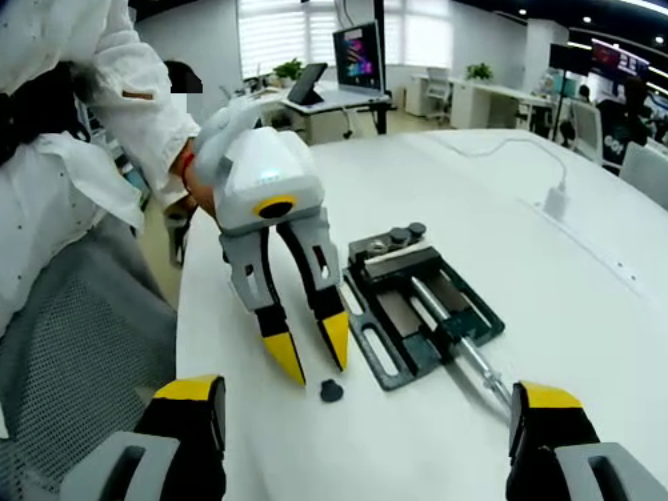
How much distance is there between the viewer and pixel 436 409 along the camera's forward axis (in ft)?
0.614

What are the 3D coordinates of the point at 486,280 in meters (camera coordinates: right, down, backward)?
(0.175, 0.036, -0.292)

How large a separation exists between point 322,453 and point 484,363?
0.455ft

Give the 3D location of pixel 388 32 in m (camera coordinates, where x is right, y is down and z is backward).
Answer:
(0.801, -3.557, -3.542)

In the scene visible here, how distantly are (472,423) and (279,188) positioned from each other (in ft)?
0.724

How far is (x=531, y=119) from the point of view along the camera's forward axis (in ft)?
8.405

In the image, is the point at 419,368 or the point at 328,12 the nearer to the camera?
the point at 419,368

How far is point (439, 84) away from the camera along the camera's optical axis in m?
3.352

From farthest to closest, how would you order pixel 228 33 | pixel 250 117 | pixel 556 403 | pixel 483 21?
1. pixel 483 21
2. pixel 228 33
3. pixel 250 117
4. pixel 556 403

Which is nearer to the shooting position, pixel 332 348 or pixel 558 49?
pixel 332 348

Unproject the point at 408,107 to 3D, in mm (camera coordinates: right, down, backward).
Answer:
(1192, -2372, -4125)

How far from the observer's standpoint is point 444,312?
220 millimetres

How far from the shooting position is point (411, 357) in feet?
0.687

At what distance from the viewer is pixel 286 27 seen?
3.290 m

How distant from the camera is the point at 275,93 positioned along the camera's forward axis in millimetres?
2216

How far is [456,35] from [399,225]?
5.413m

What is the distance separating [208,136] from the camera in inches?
6.28

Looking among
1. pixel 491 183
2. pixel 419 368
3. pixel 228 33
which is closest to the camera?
pixel 419 368

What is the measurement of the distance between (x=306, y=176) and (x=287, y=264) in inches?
7.64

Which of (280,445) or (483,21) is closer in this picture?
(280,445)

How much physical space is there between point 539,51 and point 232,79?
17.084 ft

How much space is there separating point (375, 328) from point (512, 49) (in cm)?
654.0

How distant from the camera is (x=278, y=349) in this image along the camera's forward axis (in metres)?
0.204
